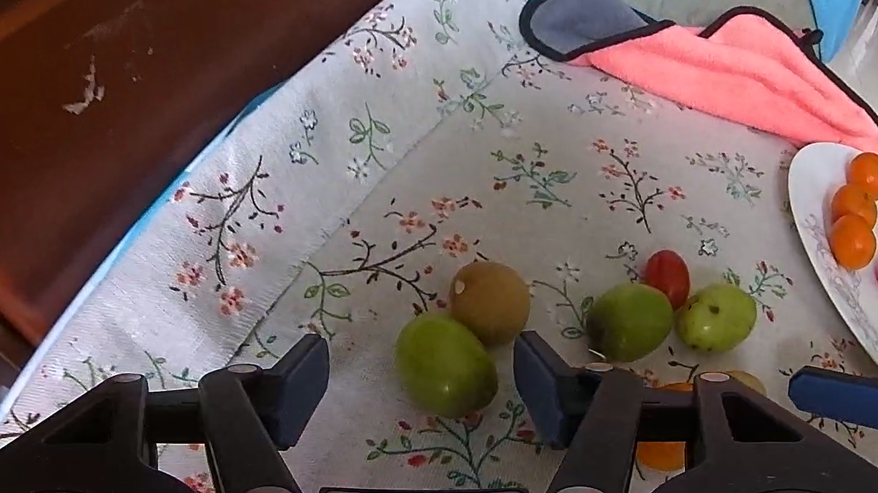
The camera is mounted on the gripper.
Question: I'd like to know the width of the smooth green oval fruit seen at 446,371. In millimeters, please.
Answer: Around 28 mm across.

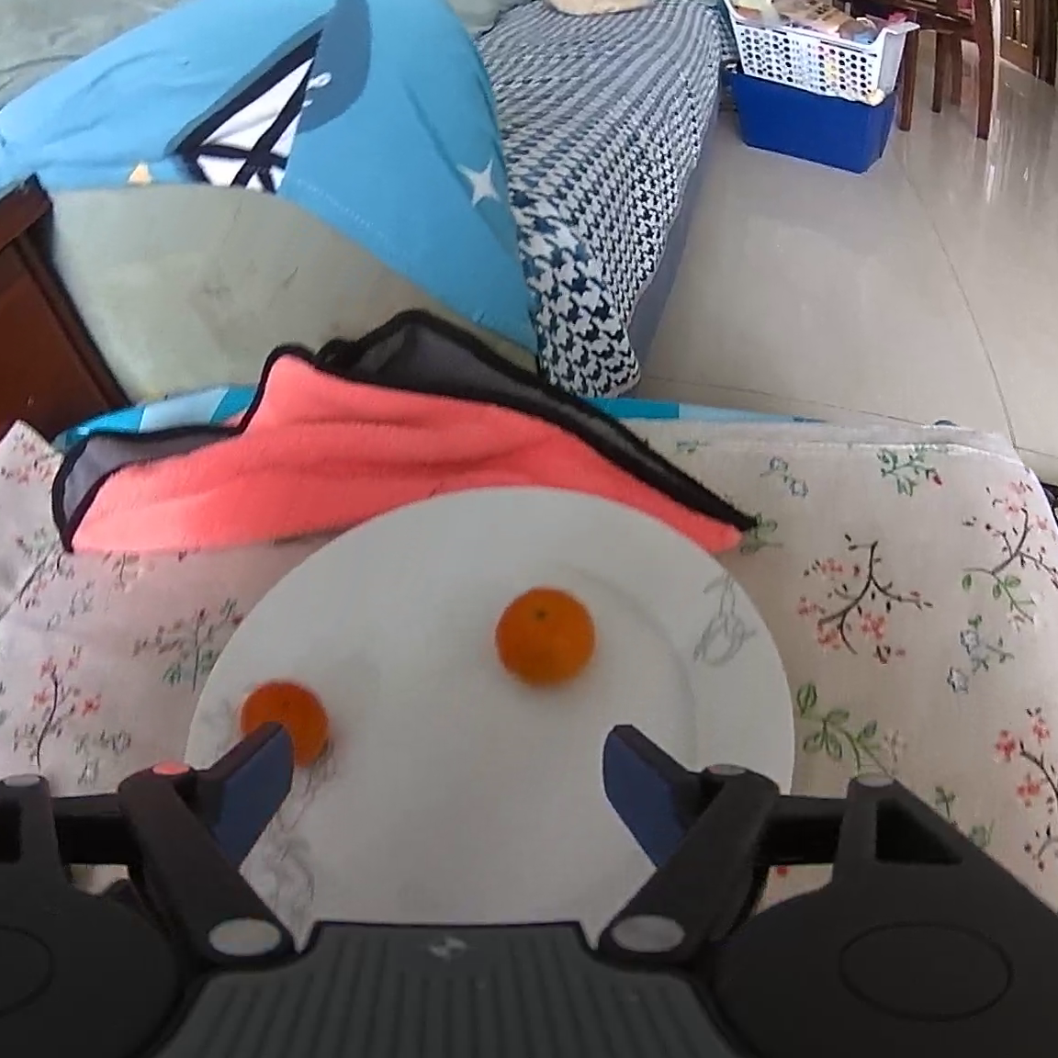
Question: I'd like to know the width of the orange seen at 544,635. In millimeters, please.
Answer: Around 33 mm across.

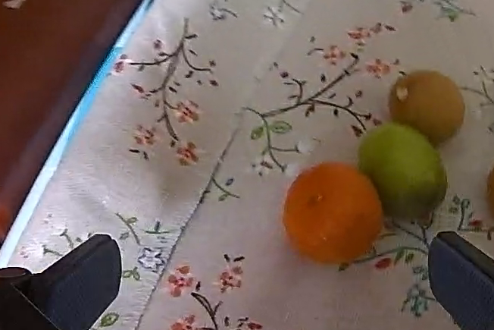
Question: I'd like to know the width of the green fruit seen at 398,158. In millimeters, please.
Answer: Around 25 mm across.

